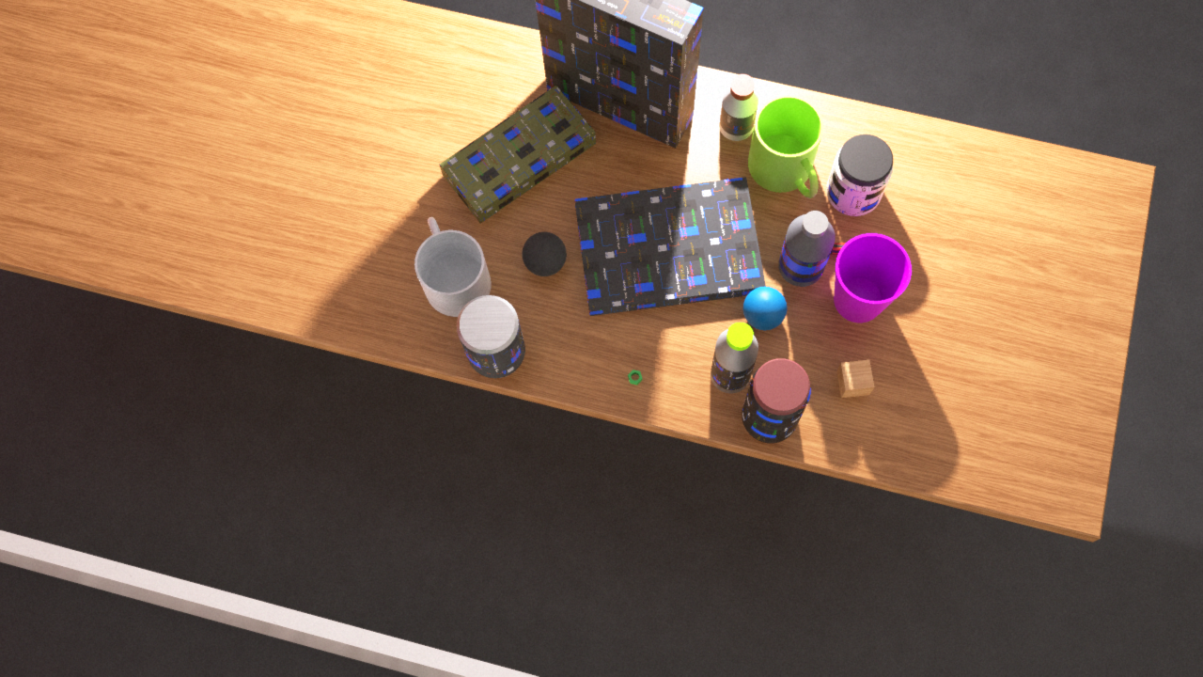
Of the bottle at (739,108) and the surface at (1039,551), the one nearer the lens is the bottle at (739,108).
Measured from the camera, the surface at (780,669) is 7.1 ft away.
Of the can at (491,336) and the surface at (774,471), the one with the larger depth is the surface at (774,471).
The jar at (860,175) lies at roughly 5.3 ft from the camera.
